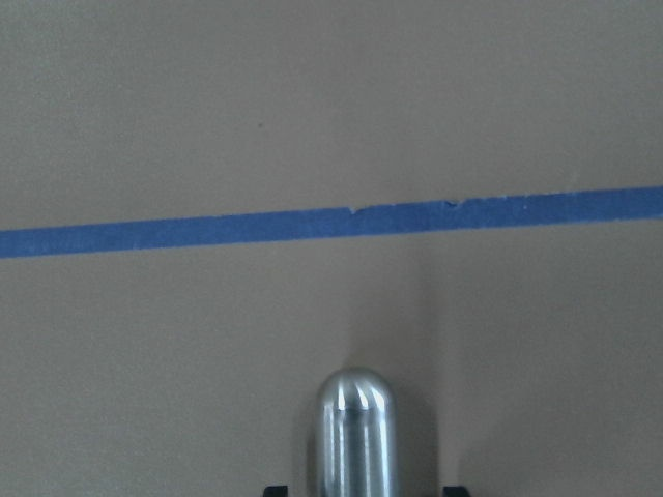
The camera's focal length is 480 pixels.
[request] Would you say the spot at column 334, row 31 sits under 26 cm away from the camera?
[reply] Yes.
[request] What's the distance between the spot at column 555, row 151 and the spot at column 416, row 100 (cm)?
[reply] 4.7 cm.
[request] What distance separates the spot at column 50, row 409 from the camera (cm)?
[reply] 17.3 cm.
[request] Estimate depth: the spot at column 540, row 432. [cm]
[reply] 15.4 cm.
